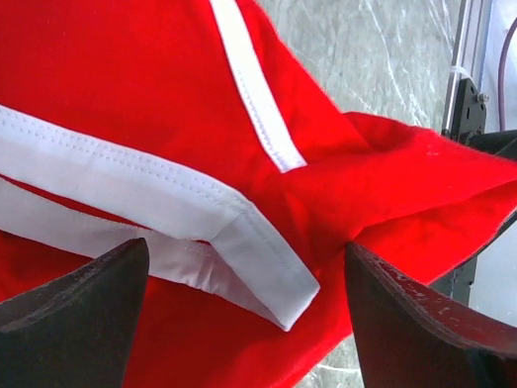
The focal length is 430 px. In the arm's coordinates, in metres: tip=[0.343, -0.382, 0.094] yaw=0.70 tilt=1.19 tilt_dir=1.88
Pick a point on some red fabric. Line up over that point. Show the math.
Red fabric: pixel (76, 40)
Spot straight below the gripper: (245, 250)
Error right in the picture ≈ -0.059 m
Error up in the picture ≈ 0.060 m
Picture right, in the arm's axes = (cos(yaw), sin(yaw)) = (cos(0.70), sin(0.70)) = (0.765, 0.644)
Picture up, in the arm's axes = (-sin(yaw), cos(yaw)) = (-0.644, 0.765)
Move = error right * picture right + error up * picture up = -0.059 * (0.765, 0.644) + 0.060 * (-0.644, 0.765) = (-0.084, 0.008) m
Target = tip + move = (0.343, -0.382) + (-0.084, 0.008) = (0.259, -0.374) m
Distance to move = sqrt((-0.084)^2 + 0.008^2) = 0.084 m
Lined up before moving (within 0.02 m)? 0.084 >= 0.02, so no
